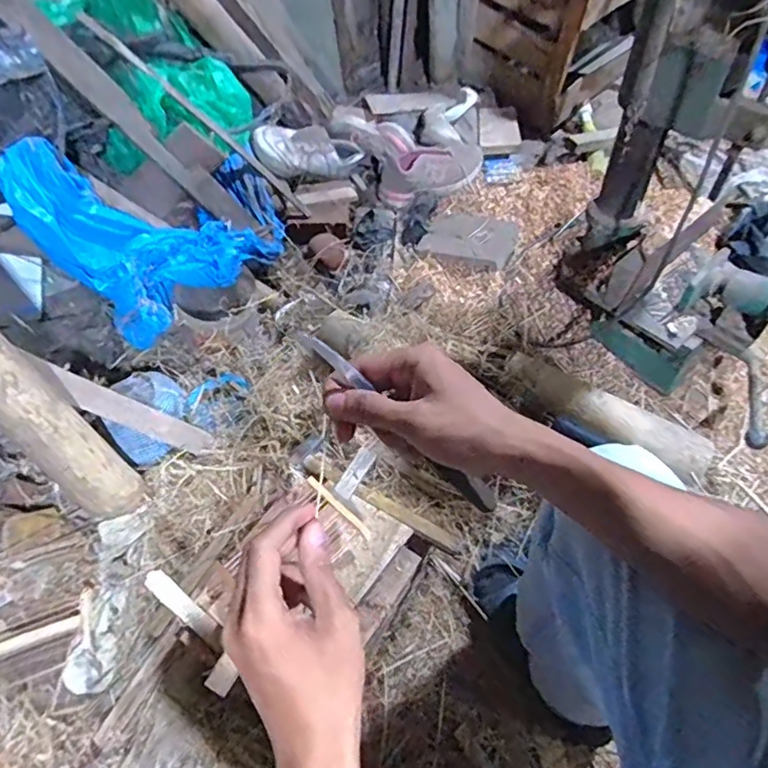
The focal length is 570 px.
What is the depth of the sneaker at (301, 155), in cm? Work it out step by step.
Edge pixels: (253, 151), (366, 154)
Physical size across the line of sight ≈ 24.2 cm
Size in the image = √((366 − 253)² + (154 − 151)²) = 113 px
Depth = focal length × physical size / size in the image = 570 × 24.2 / 113 = 122.1 cm
